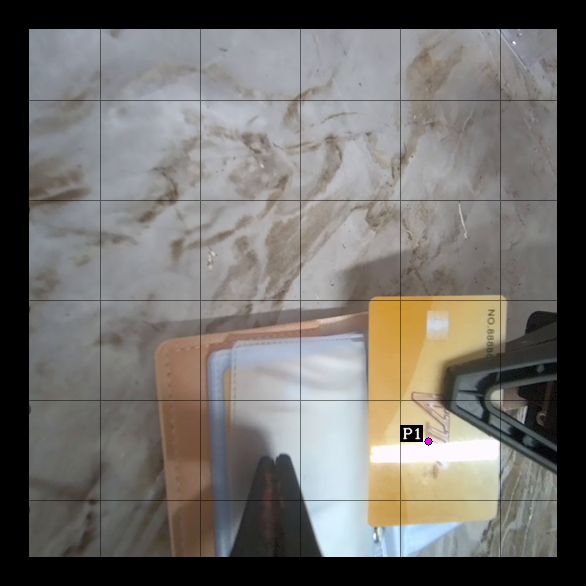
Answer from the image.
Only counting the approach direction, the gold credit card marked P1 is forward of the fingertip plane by 1.9 centimeters.
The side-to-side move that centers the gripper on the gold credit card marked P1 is 6.0 centimeters to the right.
